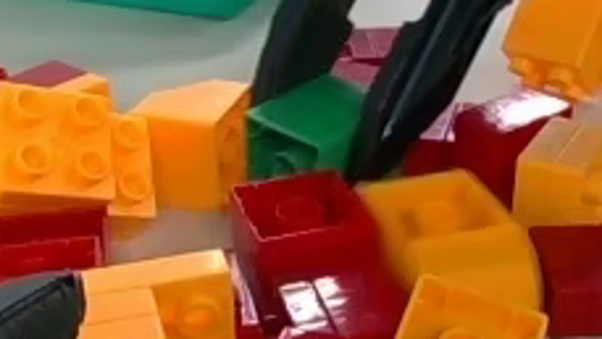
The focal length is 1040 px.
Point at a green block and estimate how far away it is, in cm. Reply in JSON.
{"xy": [298, 130], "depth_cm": 32.2}
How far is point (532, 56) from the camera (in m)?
0.38
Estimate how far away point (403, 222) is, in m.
0.29
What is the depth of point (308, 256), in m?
0.28
